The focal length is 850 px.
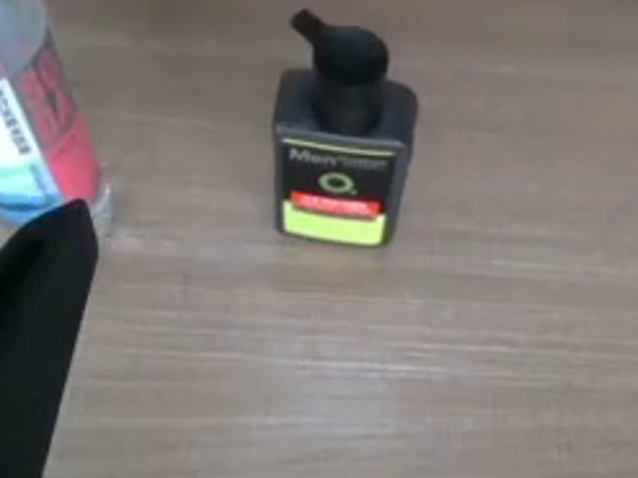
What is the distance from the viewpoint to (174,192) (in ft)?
1.562

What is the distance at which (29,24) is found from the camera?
0.327 metres

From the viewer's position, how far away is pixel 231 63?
0.517m

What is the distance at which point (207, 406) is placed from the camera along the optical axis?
1.387 feet

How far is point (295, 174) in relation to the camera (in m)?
0.399

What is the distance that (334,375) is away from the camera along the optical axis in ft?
1.420

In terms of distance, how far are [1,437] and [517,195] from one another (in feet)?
1.376

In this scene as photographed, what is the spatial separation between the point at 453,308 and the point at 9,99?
0.801 ft

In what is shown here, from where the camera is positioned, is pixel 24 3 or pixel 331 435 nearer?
pixel 24 3

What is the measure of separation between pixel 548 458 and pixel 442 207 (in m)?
0.149

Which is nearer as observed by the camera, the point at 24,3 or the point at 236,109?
the point at 24,3

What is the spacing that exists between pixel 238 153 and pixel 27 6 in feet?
0.589

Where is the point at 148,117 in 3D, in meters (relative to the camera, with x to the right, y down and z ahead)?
(-0.098, -0.070, 0.497)

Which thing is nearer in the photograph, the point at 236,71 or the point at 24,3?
the point at 24,3

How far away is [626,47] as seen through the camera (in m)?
0.536

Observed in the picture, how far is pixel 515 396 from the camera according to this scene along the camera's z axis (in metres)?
0.431

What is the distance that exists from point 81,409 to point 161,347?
49mm

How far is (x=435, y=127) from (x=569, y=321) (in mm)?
139

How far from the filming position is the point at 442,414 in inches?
16.75

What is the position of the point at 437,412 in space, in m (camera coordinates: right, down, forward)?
(0.061, 0.088, 0.426)

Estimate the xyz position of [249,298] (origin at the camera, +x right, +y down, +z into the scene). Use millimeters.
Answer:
(-36, 32, 450)
